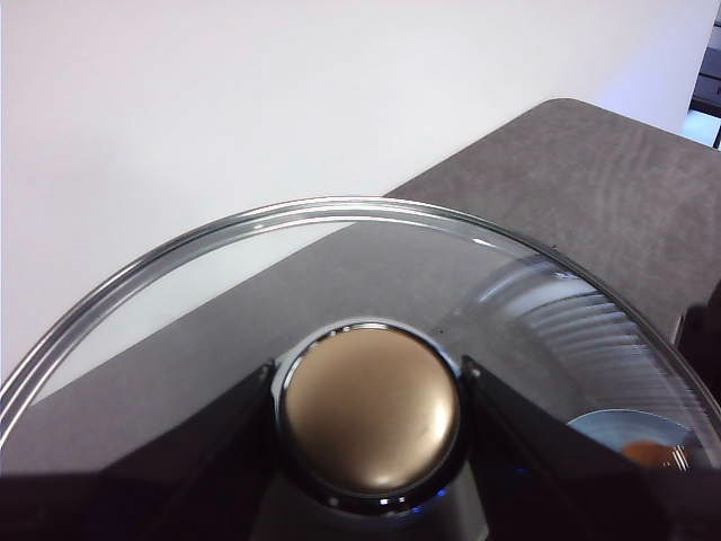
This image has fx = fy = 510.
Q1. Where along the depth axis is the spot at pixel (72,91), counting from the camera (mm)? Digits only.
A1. 524

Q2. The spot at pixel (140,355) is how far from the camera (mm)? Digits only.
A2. 691

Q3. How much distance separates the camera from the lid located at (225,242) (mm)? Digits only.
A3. 203

